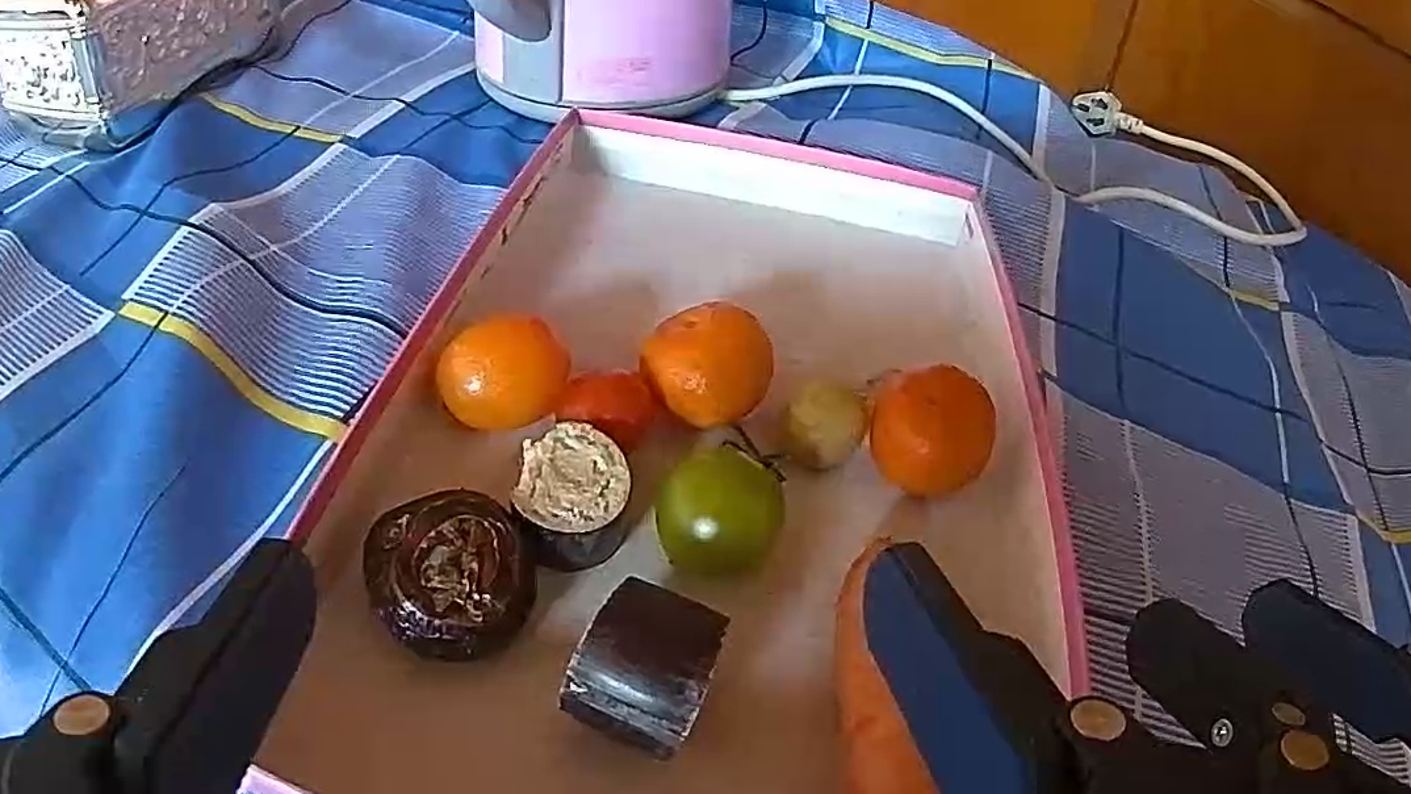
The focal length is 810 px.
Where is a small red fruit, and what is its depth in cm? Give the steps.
Location: (611, 406)
Opposite edges: (567, 383), (656, 420)
Size in the image = √((656 - 567)² + (420 - 383)²) = 96 px
True size ≈ 2.7 cm
Depth = focal length × true size / size in the image = 810 × 2.7 / 96 = 22.8 cm
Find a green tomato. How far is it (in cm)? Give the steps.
Location: (720, 509)
Opposite edges: (676, 569), (758, 456)
Size in the image = √((758 - 676)² + (569 - 456)²) = 140 px
True size ≈ 3.5 cm
Depth = focal length × true size / size in the image = 810 × 3.5 / 140 = 20.2 cm
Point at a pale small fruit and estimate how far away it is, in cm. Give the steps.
Location: (825, 423)
Opposite edges: (810, 468), (837, 383)
Size in the image = √((837 - 810)² + (468 - 383)²) = 89 px
True size ≈ 2.6 cm
Depth = focal length × true size / size in the image = 810 × 2.6 / 89 = 23.7 cm
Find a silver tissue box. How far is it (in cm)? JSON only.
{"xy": [135, 29], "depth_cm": 37.6}
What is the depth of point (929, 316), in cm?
29.8
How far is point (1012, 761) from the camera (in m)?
0.064
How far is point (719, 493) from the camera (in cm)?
19.3
